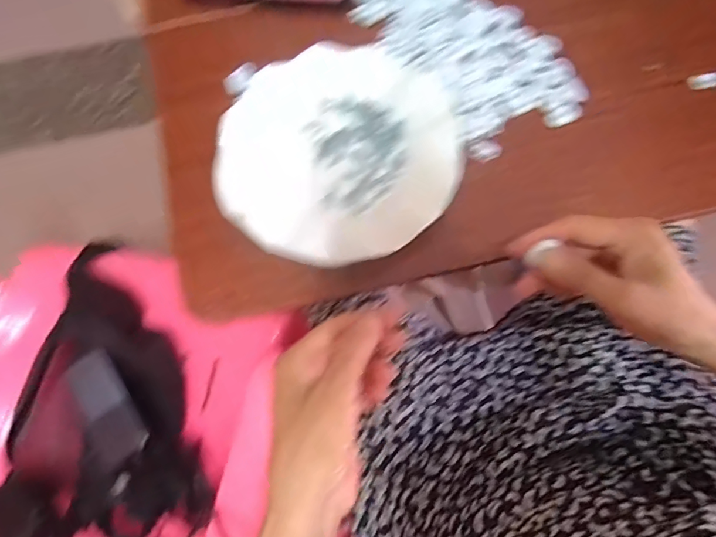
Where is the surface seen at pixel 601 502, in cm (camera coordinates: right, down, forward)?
(17.8, 17.1, 34.3)

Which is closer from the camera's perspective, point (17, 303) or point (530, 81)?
point (530, 81)

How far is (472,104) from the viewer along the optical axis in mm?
400

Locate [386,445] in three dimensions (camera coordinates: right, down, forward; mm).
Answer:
(26, 161, 429)

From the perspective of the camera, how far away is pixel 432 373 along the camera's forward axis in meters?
0.448

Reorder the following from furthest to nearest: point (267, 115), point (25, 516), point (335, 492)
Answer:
1. point (25, 516)
2. point (267, 115)
3. point (335, 492)

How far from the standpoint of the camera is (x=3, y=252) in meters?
0.769

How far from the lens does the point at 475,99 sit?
0.400 meters

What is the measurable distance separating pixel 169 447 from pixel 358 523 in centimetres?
24.7

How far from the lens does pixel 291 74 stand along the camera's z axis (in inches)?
15.87

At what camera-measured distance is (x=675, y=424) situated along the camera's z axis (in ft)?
1.382

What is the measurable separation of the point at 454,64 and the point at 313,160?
0.150 m

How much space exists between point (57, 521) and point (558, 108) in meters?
0.655

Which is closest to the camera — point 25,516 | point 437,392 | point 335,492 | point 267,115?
point 335,492

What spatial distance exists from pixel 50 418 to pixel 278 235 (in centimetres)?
41.9

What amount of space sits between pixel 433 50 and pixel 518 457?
366 mm

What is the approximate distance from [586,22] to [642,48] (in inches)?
2.54

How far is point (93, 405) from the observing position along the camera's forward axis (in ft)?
1.766

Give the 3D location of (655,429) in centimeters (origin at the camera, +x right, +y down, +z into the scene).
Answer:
(26.9, 14.5, 42.5)

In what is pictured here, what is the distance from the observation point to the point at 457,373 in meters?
0.456

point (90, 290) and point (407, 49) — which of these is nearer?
point (407, 49)

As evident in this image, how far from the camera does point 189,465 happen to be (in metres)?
0.525
